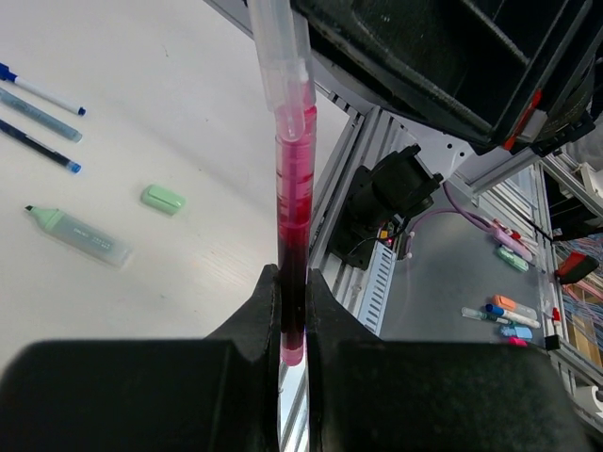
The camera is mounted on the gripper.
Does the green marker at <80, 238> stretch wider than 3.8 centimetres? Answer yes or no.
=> no
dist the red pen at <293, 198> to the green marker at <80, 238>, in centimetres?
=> 34.0 centimetres
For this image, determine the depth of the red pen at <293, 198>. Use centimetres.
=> 9.7 centimetres
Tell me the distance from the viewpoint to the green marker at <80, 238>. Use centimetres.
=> 35.9 centimetres
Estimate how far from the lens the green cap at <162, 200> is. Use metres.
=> 0.416 metres
